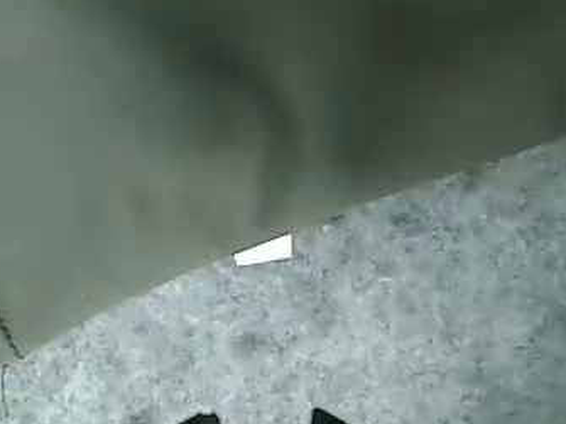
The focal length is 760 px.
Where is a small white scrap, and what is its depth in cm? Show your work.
Location: (266, 252)
Opposite edges: (235, 264), (292, 245)
Span in pixels = √((292 − 235)² + (264 − 245)²) = 60 px
Actual span ≈ 1.5 cm
Depth = focal length × actual span / span in pixels = 760 × 1.5 / 60 = 19.0 cm
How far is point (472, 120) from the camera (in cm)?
17.6
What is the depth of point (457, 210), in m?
0.18
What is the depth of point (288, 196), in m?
0.18
